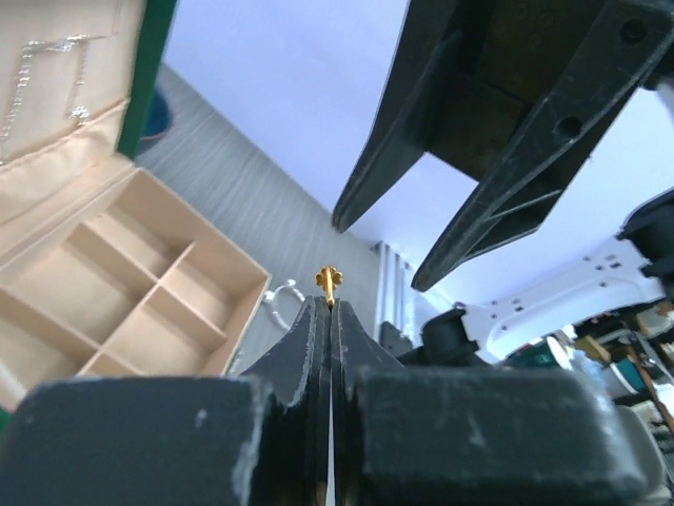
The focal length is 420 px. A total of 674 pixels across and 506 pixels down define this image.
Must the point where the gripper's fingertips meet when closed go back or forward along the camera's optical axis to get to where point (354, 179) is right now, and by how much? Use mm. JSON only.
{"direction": "forward", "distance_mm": 30}

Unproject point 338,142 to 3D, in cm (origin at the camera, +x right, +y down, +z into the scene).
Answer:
(0.1, -18.7, 68.9)

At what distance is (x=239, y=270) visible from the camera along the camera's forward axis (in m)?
0.428

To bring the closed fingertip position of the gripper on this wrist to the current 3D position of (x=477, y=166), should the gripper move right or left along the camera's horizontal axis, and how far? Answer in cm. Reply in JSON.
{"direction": "right", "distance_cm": 7.5}

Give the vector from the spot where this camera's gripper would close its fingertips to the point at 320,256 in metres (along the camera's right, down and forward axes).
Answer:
(-0.023, -0.016, 0.484)

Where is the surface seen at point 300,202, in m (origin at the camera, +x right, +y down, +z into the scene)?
(-0.061, -0.085, 0.678)

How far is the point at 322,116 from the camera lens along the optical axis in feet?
2.184

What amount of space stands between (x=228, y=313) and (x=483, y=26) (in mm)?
355

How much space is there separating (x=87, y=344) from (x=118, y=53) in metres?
0.210

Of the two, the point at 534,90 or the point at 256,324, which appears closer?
the point at 534,90

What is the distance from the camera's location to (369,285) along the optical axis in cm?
69.6

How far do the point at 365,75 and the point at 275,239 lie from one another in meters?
0.286

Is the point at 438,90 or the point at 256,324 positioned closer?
the point at 438,90

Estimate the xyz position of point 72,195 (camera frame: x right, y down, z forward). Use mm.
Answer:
(-206, -46, 317)

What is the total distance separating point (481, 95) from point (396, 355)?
1.595 feet

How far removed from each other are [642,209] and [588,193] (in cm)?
27.1

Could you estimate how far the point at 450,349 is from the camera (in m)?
0.499

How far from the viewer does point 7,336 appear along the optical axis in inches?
11.21

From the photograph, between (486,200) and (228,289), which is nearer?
(486,200)

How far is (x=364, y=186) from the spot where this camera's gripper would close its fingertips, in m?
0.059

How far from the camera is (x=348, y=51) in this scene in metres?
0.607

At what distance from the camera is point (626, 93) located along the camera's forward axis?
14.2 cm

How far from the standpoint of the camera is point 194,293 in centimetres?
41.9

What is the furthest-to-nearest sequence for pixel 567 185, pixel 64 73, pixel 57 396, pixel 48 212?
pixel 48 212, pixel 64 73, pixel 567 185, pixel 57 396

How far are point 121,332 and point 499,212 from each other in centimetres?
31.5

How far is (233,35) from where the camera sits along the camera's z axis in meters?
0.611

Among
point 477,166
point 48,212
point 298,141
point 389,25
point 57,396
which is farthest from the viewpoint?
point 298,141
